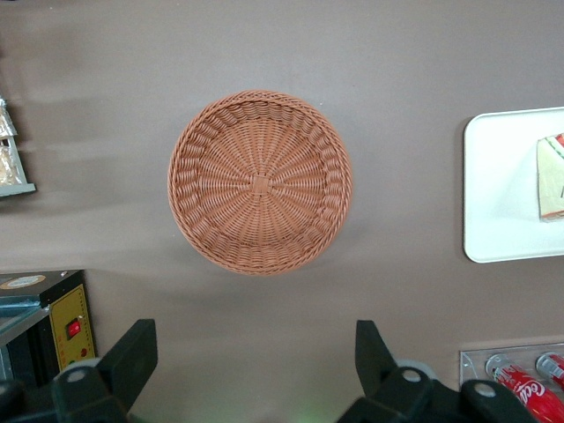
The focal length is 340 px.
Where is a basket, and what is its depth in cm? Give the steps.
Location: (261, 181)
Opposite edges: (168, 182), (351, 182)
Size in pixels = 351 - 168 = 183 px
True size: about 29.0 cm
Distance from the camera = focal length * true size / size in pixels = 340 * 29.0 / 183 = 53.9 cm
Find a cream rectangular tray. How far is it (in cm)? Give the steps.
Location: (504, 228)
Opposite edges: (513, 112), (513, 259)
Size in pixels = 259 - 112 = 147 px
True size: about 26.5 cm
Distance from the camera = focal length * true size / size in pixels = 340 * 26.5 / 147 = 61.3 cm
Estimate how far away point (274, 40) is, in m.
0.560
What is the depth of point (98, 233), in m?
0.606
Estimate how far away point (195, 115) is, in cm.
57.6
